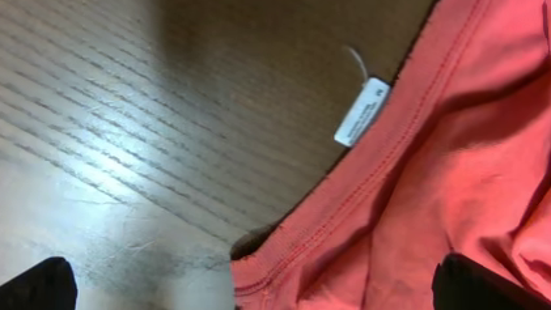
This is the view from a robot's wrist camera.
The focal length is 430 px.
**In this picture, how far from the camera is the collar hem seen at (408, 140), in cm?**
19.2 cm

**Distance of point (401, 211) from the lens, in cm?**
19.0 cm

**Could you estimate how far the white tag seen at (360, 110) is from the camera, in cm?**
18.8 cm

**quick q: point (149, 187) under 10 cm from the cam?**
No

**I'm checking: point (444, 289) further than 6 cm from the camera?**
Yes

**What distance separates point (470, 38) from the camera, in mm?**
176 mm

